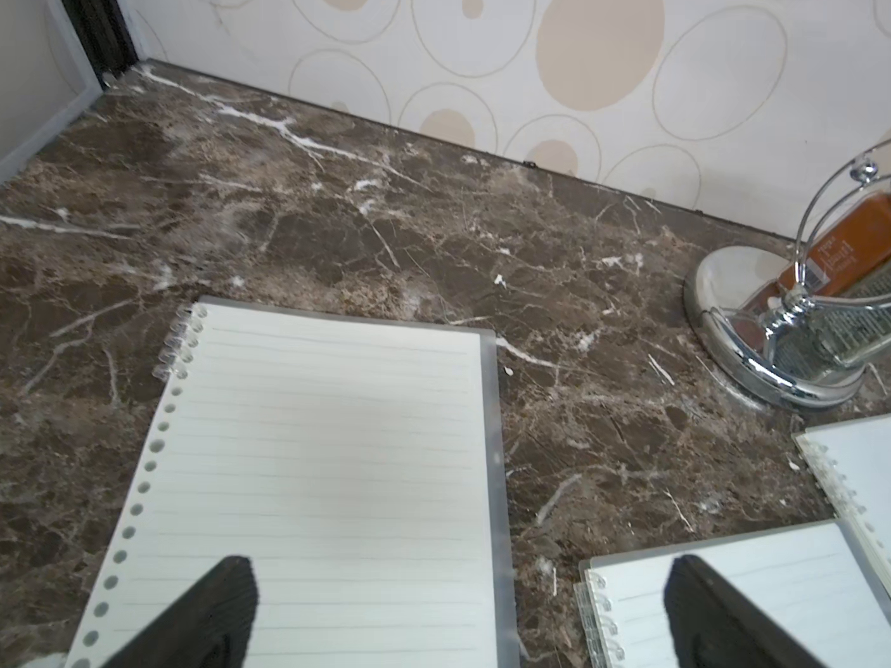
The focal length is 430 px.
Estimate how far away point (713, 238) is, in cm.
41.3
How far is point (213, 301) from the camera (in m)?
0.26
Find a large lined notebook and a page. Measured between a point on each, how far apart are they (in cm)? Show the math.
Large lined notebook: pixel (320, 462), depth ~ 23.3 cm
Page: pixel (793, 570), depth ~ 25.0 cm
Gap in the image plane ~ 28.1 cm
Depth gap = 25.0 - 23.3 = 1.7 cm
Total distance = sqrt(gap in the image plane**2 + depth gap**2) = sqrt(28.1**2 + 1.7**2) = 28.2 cm
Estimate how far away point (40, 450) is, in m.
0.21
